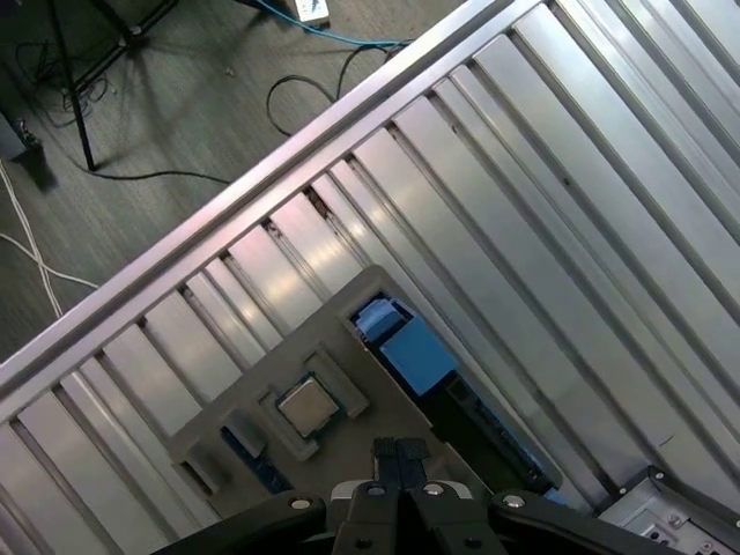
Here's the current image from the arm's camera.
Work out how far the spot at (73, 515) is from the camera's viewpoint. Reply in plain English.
About 338mm from the camera.
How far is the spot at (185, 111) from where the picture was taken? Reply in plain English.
1196mm.
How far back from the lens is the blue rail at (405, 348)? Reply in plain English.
186mm from the camera.
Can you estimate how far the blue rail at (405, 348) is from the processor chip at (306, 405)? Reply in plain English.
Roughly 159mm in a straight line.
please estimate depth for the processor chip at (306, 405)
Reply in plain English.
Roughly 322mm from the viewpoint.
